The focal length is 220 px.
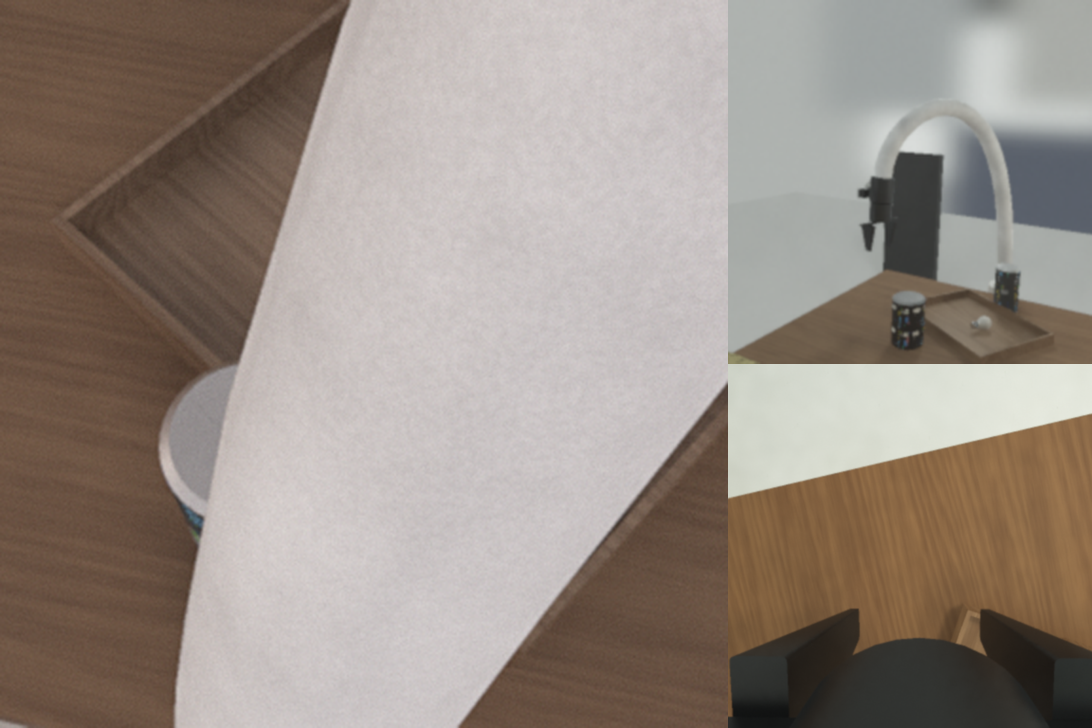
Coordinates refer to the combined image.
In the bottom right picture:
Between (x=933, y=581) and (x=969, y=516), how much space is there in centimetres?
9.7

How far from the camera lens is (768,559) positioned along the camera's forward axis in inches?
12.01

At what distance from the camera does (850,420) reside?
1019 millimetres

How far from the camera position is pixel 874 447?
1019 mm

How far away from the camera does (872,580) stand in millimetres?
299

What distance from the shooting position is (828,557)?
301 mm

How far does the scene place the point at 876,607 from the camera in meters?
0.300

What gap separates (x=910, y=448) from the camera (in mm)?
1010

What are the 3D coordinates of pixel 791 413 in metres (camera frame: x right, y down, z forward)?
(-0.540, -0.604, 1.031)

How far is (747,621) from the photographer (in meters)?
0.310

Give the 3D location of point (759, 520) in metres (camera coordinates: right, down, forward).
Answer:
(-0.200, -0.033, 0.303)

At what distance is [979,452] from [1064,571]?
0.189m

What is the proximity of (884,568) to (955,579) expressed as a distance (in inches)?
3.69

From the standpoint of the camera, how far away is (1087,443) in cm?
27.7

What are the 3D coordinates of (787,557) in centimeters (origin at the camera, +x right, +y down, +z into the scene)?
(-16.4, 1.6, 30.4)

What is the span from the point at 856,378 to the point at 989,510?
106.3 cm

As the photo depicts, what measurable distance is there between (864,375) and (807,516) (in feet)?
3.320
